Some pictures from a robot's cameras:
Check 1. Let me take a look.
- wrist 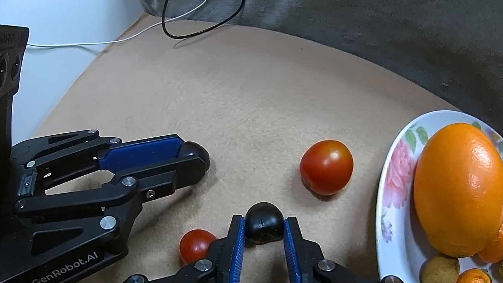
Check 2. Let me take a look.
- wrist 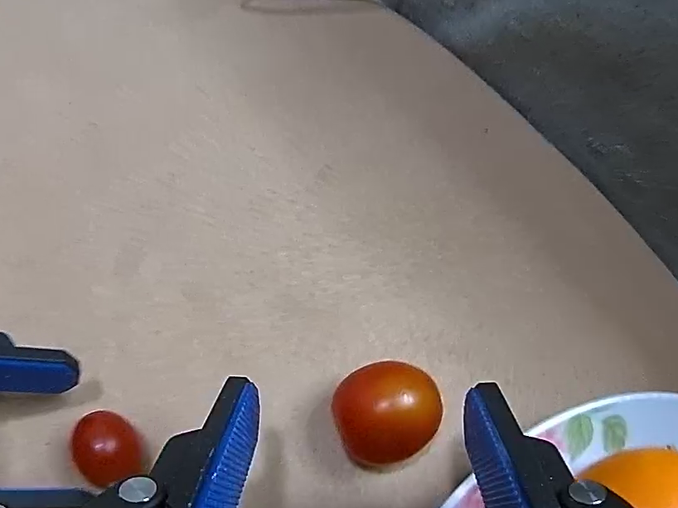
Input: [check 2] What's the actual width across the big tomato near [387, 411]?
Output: Just about 3.2cm.
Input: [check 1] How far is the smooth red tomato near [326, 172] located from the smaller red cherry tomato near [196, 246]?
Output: Straight line: 8.0cm.
